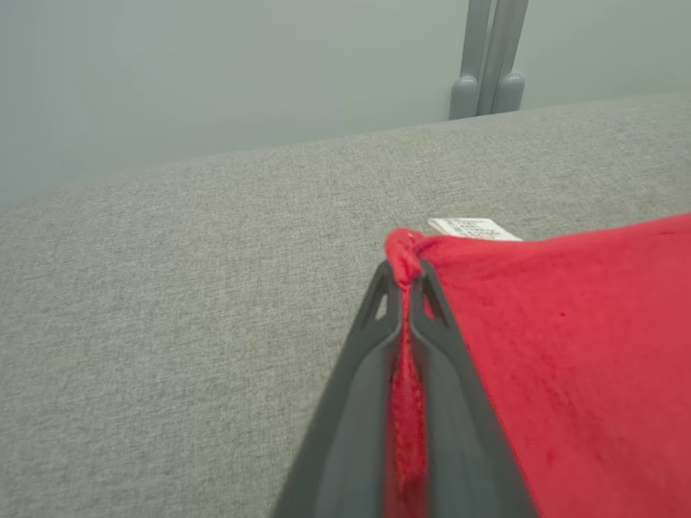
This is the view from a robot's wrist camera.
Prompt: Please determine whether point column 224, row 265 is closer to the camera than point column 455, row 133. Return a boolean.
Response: True

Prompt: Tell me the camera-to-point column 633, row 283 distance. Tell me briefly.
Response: Depth: 15.4 centimeters.

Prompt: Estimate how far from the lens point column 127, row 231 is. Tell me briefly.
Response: 22.3 centimeters or so.

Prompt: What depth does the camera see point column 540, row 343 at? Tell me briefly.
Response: Its depth is about 13.7 centimeters.

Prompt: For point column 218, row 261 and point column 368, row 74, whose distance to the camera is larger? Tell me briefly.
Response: It would be point column 368, row 74.

